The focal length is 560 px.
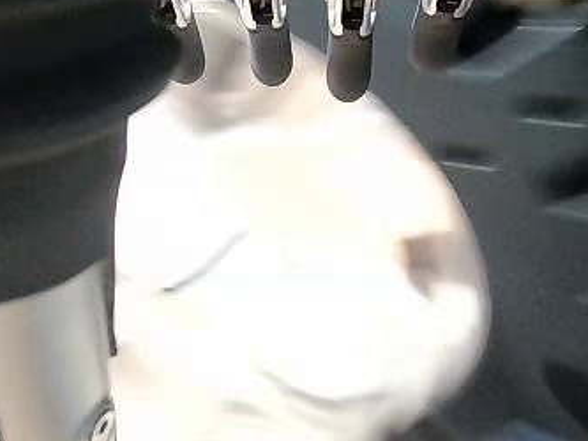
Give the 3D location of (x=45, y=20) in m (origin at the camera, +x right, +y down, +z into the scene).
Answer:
(-0.024, -0.019, 0.052)

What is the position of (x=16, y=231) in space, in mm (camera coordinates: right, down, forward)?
(-32, 1, 64)

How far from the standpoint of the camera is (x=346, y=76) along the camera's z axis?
0.17 meters

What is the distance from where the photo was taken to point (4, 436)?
77 millimetres

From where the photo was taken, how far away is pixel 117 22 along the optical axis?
0.06 m

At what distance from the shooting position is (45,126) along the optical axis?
55mm

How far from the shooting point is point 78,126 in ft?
0.19

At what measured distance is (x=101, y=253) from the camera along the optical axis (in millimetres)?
75

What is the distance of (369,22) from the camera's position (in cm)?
15.9

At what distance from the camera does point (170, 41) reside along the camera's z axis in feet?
0.22

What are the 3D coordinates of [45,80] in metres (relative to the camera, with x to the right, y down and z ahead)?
(-0.025, -0.014, 0.055)

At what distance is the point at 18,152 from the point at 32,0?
15mm

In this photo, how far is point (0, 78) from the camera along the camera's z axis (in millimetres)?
53
